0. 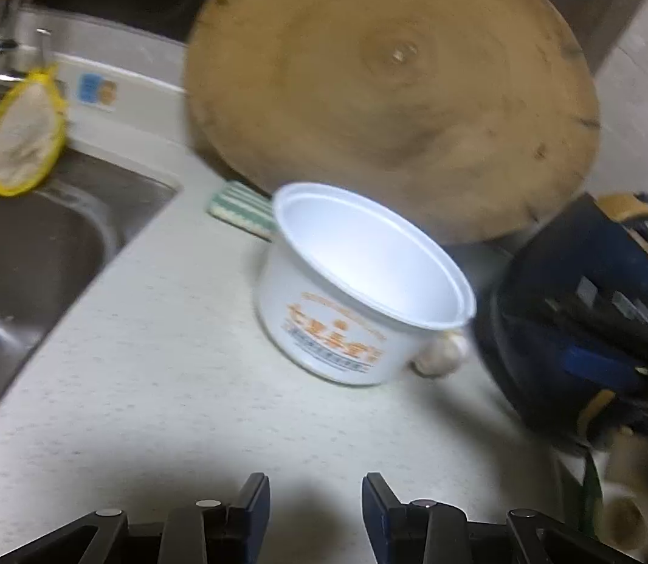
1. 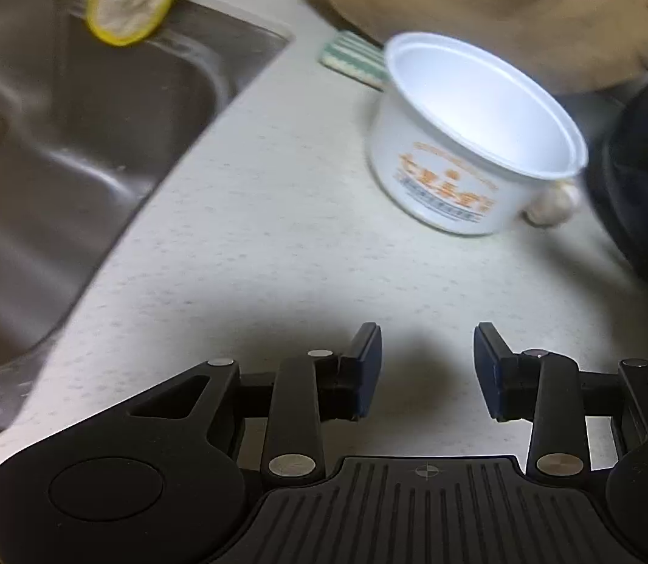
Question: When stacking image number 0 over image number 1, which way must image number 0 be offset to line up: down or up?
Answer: up

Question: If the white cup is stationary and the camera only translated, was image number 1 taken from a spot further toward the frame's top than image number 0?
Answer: no

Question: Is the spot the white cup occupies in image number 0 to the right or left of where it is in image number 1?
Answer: left

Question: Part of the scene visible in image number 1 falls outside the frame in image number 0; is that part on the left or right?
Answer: left

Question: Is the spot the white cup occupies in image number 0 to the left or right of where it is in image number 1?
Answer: left

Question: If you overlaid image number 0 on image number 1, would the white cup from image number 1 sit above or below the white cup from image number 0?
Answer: above

